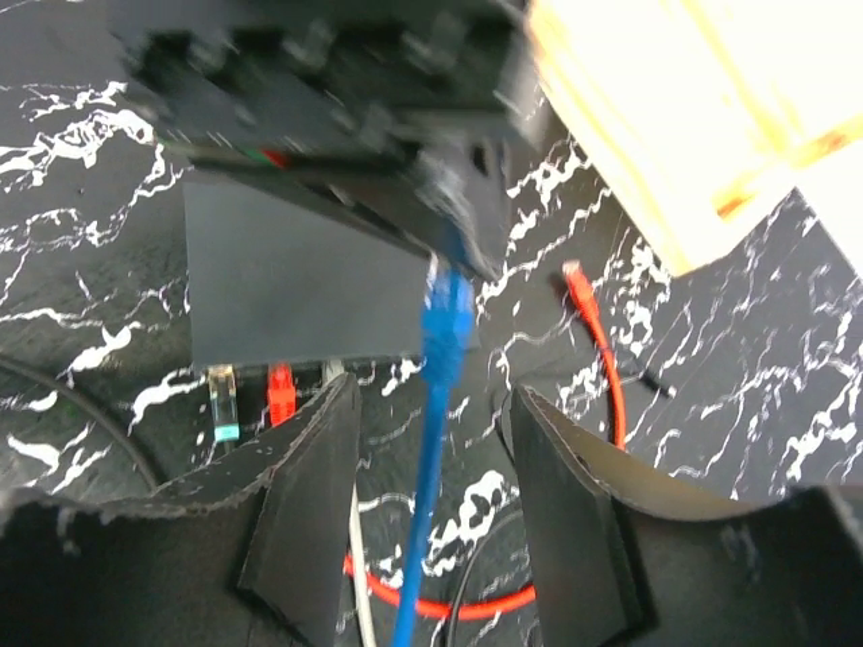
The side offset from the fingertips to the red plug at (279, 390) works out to 3 in to the left.
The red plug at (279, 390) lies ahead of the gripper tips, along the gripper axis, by 3 in.
